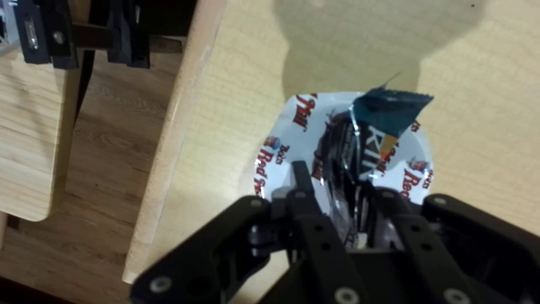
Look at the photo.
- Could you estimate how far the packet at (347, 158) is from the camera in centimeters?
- Approximately 15.2 cm
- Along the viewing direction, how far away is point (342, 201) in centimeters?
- Approximately 15.7 cm
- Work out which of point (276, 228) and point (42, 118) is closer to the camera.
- Point (276, 228)
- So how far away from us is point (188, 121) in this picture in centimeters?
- Approximately 25.3 cm
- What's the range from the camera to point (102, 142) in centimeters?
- Approximately 111.5 cm
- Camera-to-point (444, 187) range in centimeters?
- Approximately 25.2 cm
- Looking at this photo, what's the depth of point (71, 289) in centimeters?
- Approximately 134.9 cm
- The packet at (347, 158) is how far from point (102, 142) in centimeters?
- Approximately 116.0 cm
